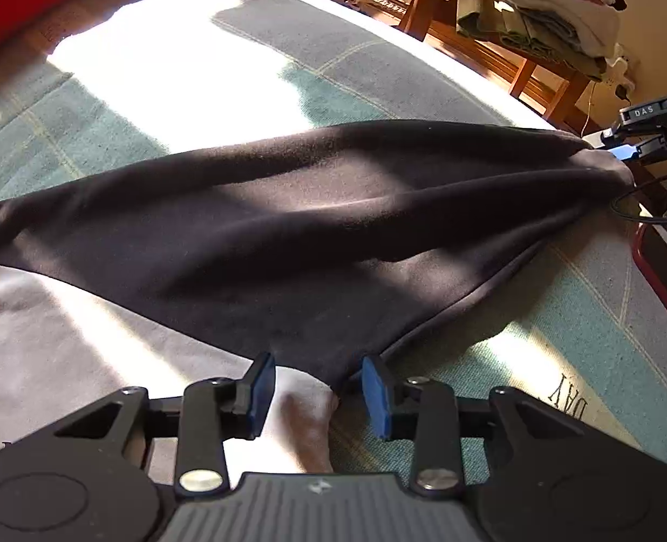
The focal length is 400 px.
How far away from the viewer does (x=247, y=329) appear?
20.3 centimetres

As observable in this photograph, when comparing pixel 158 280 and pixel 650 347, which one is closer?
pixel 158 280

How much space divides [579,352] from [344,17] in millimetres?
395

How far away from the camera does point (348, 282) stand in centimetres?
22.3

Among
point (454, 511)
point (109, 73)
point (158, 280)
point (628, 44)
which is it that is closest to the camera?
point (454, 511)

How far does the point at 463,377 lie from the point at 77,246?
239 millimetres

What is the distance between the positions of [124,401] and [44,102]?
328mm

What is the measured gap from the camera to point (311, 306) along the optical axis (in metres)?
0.213

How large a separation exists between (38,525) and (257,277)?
179 mm

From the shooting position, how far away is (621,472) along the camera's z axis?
0.174 feet

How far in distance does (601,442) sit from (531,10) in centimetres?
79.8

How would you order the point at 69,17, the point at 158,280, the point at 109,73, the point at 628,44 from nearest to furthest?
the point at 158,280 < the point at 109,73 < the point at 69,17 < the point at 628,44

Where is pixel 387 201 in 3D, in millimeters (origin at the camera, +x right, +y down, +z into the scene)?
(32, -41, 235)

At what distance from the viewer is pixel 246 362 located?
0.194 m

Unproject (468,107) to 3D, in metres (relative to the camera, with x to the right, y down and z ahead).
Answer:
(0.120, -0.144, 0.321)

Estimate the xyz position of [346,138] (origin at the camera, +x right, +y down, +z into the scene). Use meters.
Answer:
(0.009, -0.089, 0.262)

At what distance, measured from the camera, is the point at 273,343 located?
0.201m

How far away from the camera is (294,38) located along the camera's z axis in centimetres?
32.5

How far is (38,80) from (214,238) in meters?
0.279

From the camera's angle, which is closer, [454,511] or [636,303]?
[454,511]

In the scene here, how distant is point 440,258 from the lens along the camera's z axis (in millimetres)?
236

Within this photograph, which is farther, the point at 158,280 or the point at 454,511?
the point at 158,280

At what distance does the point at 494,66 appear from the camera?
46.50 inches
